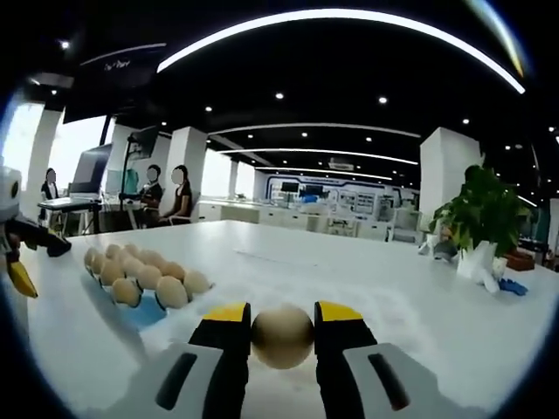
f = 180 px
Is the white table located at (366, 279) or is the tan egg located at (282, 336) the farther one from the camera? the white table
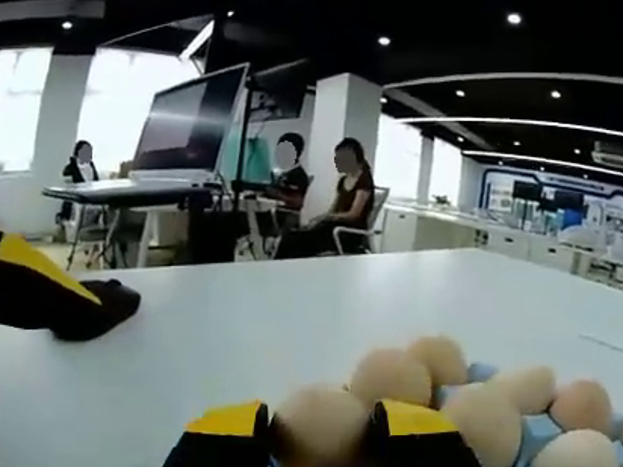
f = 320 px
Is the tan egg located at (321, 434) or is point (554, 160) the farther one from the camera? point (554, 160)
